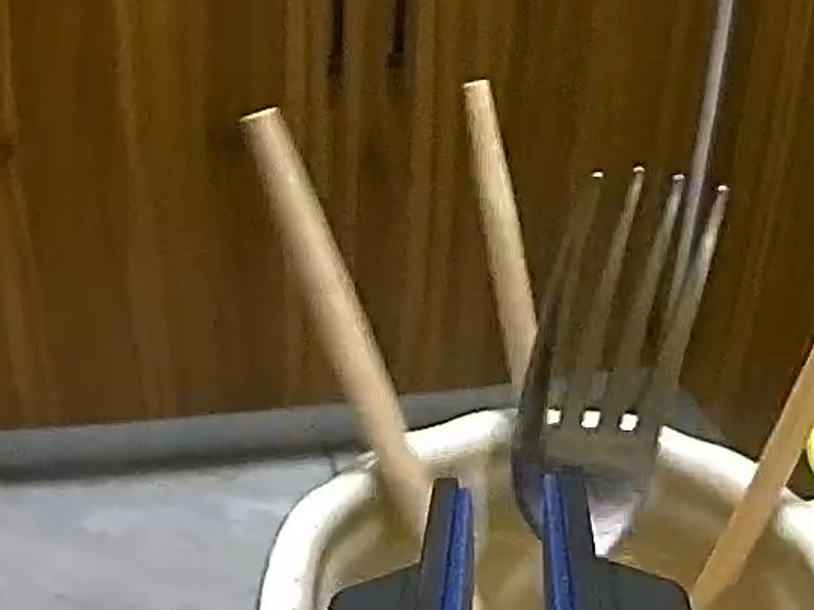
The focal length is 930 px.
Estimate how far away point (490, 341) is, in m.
1.131
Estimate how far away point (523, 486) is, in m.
0.143
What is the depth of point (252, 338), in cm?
102.1
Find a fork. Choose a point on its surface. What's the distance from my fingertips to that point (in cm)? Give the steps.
Where the fingertips would meet: at (512, 519), depth ≈ 13.1 cm
Fork: at (591, 414), depth ≈ 14.5 cm
Forward = object depth - fingertip depth = 14.5 - 13.1 = 1.4 cm
Right of the fingertips ≈ 1.2 cm
Down from the fingertips ≈ -1.3 cm
Straight-line distance = sqrt(forward^2 + right^2 + down^2) = sqrt(1.4^2 + 1.2^2 + (-1.3)^2) = 2.3 cm
